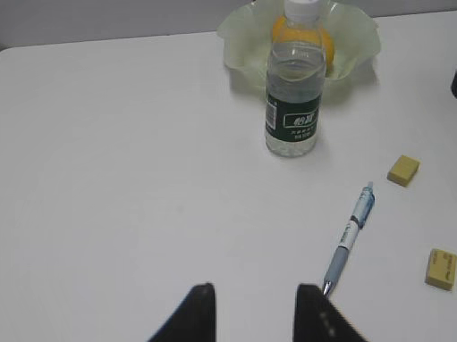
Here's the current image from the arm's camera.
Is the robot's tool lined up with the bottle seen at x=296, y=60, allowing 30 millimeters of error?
no
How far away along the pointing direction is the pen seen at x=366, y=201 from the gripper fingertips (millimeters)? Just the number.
314
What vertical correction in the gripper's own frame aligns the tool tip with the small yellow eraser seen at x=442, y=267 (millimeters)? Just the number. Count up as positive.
-123
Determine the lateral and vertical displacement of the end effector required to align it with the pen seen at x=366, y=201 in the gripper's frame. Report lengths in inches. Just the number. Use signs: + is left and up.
[-4.7, -3.5]
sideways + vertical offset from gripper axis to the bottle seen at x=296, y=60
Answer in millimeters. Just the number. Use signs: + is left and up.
[-45, 45]
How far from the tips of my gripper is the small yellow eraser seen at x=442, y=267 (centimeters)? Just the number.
31.9
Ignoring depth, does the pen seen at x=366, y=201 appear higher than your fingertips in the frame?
yes
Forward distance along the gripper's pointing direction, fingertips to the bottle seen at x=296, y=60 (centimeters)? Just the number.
33.7
